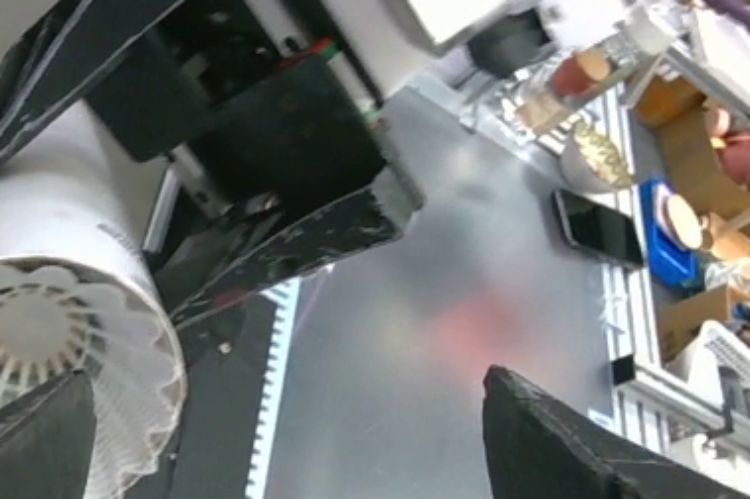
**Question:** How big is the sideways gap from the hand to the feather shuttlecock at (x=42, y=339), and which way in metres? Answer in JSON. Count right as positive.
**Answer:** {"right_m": -0.055}

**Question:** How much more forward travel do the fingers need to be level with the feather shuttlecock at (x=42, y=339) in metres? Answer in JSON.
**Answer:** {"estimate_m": 0.023}

